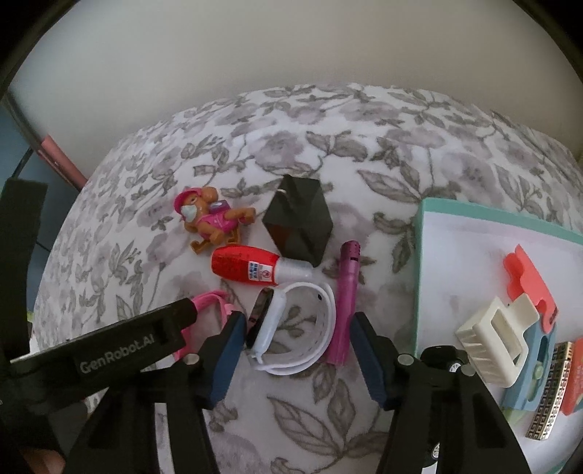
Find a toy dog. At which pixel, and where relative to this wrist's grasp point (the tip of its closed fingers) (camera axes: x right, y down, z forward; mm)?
(211, 222), offset (-70, -64, 45)

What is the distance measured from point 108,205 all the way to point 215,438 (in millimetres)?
424

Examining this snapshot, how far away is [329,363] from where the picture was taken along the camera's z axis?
0.13 m

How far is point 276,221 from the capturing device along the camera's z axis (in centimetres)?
12.6

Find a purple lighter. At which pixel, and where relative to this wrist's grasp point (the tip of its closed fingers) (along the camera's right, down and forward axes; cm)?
(346, 288), offset (3.2, -1.6, 1.1)

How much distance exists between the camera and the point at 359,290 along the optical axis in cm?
14.6

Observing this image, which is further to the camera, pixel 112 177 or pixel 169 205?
pixel 112 177

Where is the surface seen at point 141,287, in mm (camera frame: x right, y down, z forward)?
(-162, 33, 195)

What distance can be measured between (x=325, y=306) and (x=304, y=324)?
0.02 meters

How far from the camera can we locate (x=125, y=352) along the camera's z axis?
6.4 centimetres

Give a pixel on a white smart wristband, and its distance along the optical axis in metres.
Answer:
(328, 310), 0.137 metres

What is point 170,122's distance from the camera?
1.286ft

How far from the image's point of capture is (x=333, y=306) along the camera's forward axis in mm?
138

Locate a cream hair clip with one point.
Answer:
(492,339)

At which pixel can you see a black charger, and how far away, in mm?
(299, 222), 122 mm

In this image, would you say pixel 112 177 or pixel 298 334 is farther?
pixel 112 177

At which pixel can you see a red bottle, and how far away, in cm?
[248,268], 15.1 cm

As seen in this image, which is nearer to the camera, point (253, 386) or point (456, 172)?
point (253, 386)

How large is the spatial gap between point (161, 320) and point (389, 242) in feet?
0.50

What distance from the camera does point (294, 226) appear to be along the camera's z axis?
0.12 meters

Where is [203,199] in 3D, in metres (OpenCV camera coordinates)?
(-0.081, -0.051, 0.182)

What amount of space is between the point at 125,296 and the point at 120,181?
0.969 ft

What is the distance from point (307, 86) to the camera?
0.29 m
